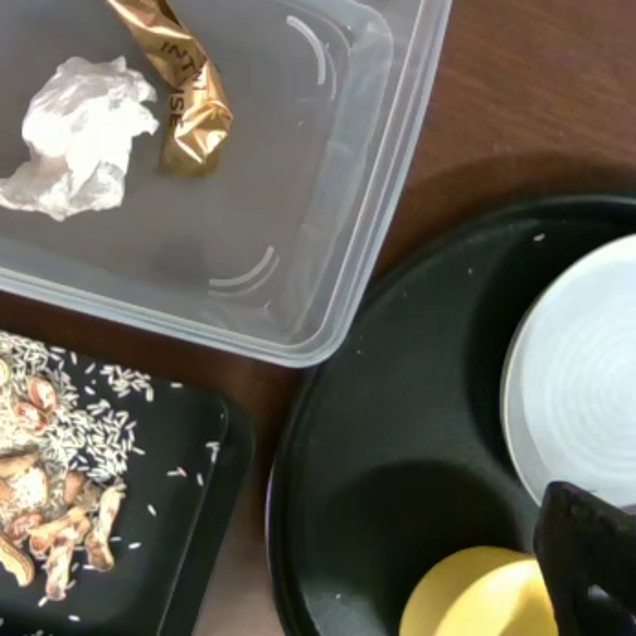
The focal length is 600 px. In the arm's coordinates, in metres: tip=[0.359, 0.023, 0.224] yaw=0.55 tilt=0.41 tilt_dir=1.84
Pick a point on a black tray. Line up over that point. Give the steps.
Black tray: pixel (399, 491)
Going straight down, the gripper lands at: (199, 341)
Offset right in the image ≈ 0.117 m
Offset up in the image ≈ -0.090 m
Image right, in the arm's axes = (cos(yaw), sin(yaw)) = (cos(0.55), sin(0.55)) = (0.853, 0.523)
Image up, in the arm's axes = (-sin(yaw), cos(yaw)) = (-0.523, 0.853)
Move = offset right · image right + offset up · image up = 0.117 · (0.853, 0.523) + (-0.090) · (-0.523, 0.853) = (0.147, -0.016) m
Target = tip + move = (0.359, 0.023) + (0.147, -0.016) = (0.506, 0.007) m
Length of the move = √(0.147² + (-0.016)²) = 0.148 m
Lined up before the move (within 0.02 m)? 0.148 ≥ 0.02, so no
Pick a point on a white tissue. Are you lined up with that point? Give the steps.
White tissue: pixel (89, 114)
Going straight down, the gripper lands at: (199, 341)
Offset right in the image ≈ -0.050 m
Offset up in the image ≈ 0.107 m
Image right, in the arm's axes = (cos(yaw), sin(yaw)) = (cos(0.55), sin(0.55)) = (0.853, 0.523)
Image up, in the arm's axes = (-sin(yaw), cos(yaw)) = (-0.523, 0.853)
Move = offset right · image right + offset up · image up = -0.050 · (0.853, 0.523) + 0.107 · (-0.523, 0.853) = (-0.099, 0.065) m
Target = tip + move = (0.359, 0.023) + (-0.099, 0.065) = (0.260, 0.088) m
Length of the move = √((-0.099)² + 0.065²) = 0.118 m
Lined up (within 0.02 m)? 0.118 ≥ 0.02, so no
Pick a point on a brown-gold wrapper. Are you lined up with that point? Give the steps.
Brown-gold wrapper: pixel (199, 105)
Going straight down, the gripper lands at: (199, 341)
Offset right in the image ≈ -0.001 m
Offset up in the image ≈ 0.118 m
Image right, in the arm's axes = (cos(yaw), sin(yaw)) = (cos(0.55), sin(0.55)) = (0.853, 0.523)
Image up, in the arm's axes = (-sin(yaw), cos(yaw)) = (-0.523, 0.853)
Move = offset right · image right + offset up · image up = -0.001 · (0.853, 0.523) + 0.118 · (-0.523, 0.853) = (-0.063, 0.100) m
Target = tip + move = (0.359, 0.023) + (-0.063, 0.100) = (0.296, 0.123) m
Length of the move = √((-0.063)² + 0.100²) = 0.118 m
Lined up (within 0.02 m)? 0.118 ≥ 0.02, so no
